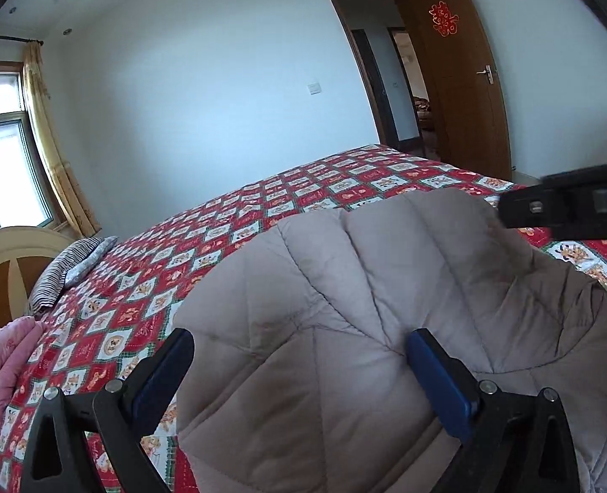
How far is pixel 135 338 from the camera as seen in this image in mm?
361

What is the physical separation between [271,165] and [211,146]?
1.629ft

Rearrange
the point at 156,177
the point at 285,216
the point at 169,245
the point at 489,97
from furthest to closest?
1. the point at 156,177
2. the point at 489,97
3. the point at 169,245
4. the point at 285,216

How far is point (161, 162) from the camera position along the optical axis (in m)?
1.803

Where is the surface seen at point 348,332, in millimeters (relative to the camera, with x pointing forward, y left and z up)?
(101, -18, -35)

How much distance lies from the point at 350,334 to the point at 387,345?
16 mm

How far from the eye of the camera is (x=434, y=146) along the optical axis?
3.230 m

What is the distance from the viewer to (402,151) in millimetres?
3409

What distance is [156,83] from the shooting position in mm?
1527

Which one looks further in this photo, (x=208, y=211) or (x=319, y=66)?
(x=319, y=66)

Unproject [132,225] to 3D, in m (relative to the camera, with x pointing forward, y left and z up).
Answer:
(1.948, 1.516, 0.195)

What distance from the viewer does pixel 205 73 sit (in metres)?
1.589

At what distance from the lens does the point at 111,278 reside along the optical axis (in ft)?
2.260

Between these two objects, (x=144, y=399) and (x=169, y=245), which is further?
(x=169, y=245)

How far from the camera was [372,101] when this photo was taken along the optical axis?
6.200 feet

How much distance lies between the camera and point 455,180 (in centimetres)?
50.8

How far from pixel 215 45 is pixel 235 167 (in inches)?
41.58

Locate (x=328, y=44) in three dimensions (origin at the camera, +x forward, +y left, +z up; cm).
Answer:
(163.3, -20.6, 163.7)

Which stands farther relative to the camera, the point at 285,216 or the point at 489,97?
the point at 489,97

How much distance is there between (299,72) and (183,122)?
988 millimetres

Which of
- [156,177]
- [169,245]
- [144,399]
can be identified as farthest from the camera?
[156,177]

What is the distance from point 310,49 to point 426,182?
181.2cm

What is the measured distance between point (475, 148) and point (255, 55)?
1967 mm
